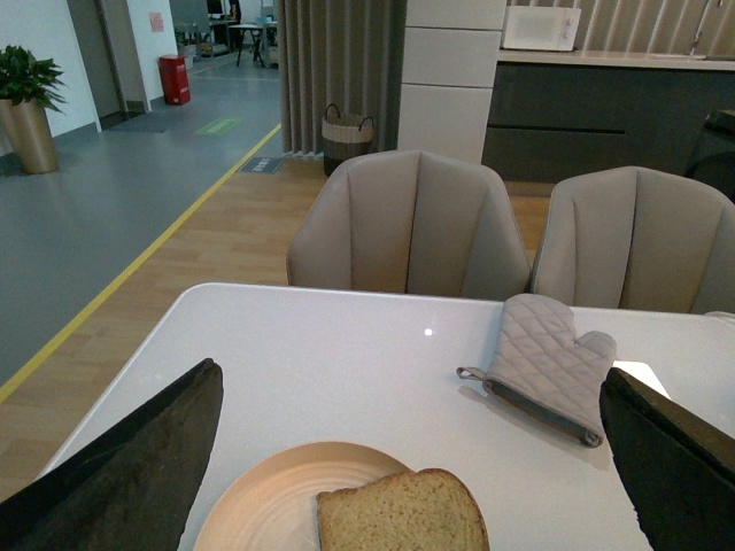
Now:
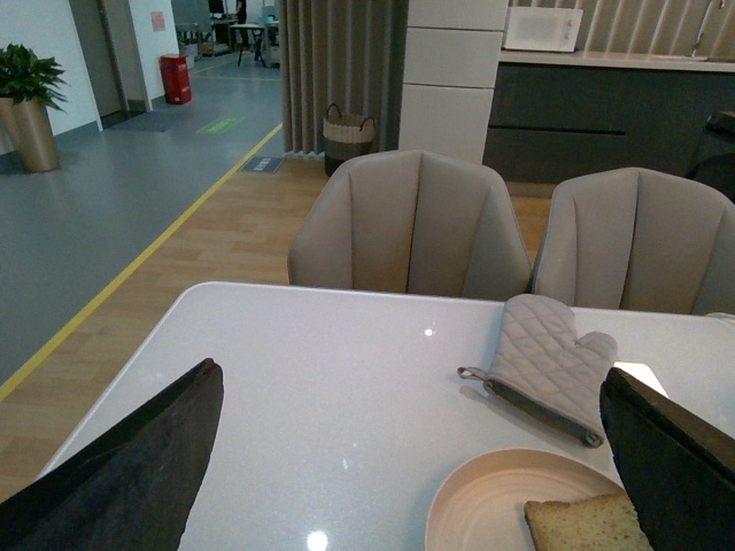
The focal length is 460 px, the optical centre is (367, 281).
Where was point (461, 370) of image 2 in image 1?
[460, 370]
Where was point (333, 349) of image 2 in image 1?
[332, 349]
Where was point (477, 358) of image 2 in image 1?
[476, 358]
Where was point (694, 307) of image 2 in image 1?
[693, 306]
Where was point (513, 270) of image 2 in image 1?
[512, 269]
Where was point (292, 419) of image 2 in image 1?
[291, 420]
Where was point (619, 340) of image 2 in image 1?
[618, 339]
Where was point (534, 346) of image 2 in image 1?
[533, 345]
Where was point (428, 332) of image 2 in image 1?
[428, 332]
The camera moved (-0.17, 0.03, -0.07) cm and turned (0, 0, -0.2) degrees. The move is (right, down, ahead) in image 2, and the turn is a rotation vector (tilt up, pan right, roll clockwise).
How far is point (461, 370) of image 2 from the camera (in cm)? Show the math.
Same point in image 1: (460, 370)
Lens distortion: small
Without the rotation = (460, 370) rotated by (0, 0, 0.2) degrees = (460, 370)
Disparity in x = 460 − 461 = -1 px, too small to triangulate
Depth ≈ 59.5 cm
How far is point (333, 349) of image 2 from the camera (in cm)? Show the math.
Same point in image 1: (332, 349)
Lens distortion: small
Without the rotation = (332, 349) rotated by (0, 0, 0.2) degrees = (332, 349)
Disparity in x = 332 − 333 = -1 px, too small to triangulate
Depth ≈ 65.8 cm
